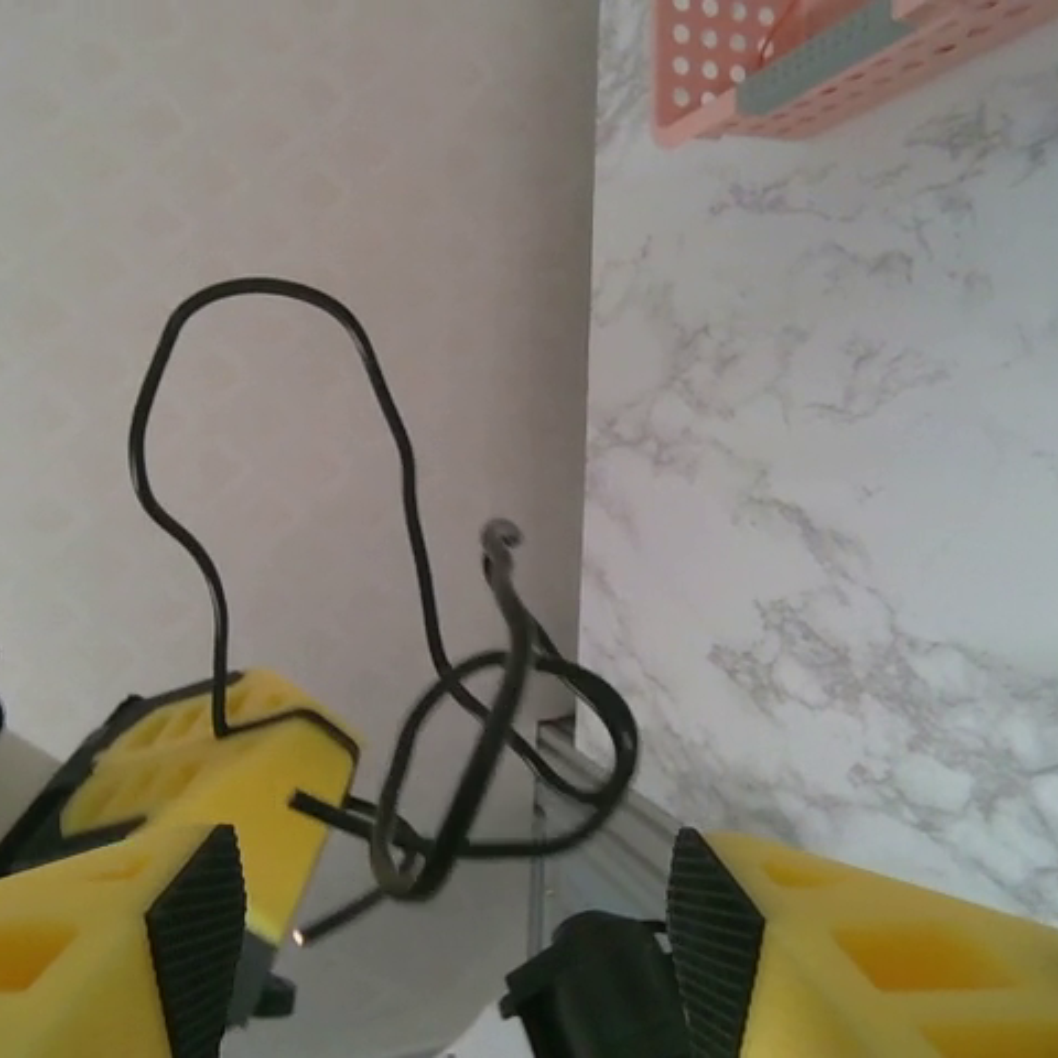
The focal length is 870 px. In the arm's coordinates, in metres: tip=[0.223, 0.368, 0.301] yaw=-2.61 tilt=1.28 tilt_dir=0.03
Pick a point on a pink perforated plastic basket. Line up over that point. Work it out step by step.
Pink perforated plastic basket: at (708, 45)
Going straight down, the gripper lands: right of the picture
Offset right in the picture ≈ -0.258 m
Offset up in the picture ≈ 0.281 m
Picture right, in the arm's axes = (cos(yaw), sin(yaw)) = (cos(-2.61), sin(-2.61)) = (-0.862, -0.507)
Picture up, in the arm's axes = (-sin(yaw), cos(yaw)) = (0.507, -0.862)
Move = offset right * picture right + offset up * picture up = -0.258 * (-0.862, -0.507) + 0.281 * (0.507, -0.862) = (0.365, -0.111) m
Target = tip + move = (0.223, 0.368) + (0.365, -0.111) = (0.588, 0.257) m
Distance to move = sqrt(0.365^2 + (-0.111)^2) = 0.382 m
Lined up already (within 0.02 m)? 0.382 >= 0.02, so no
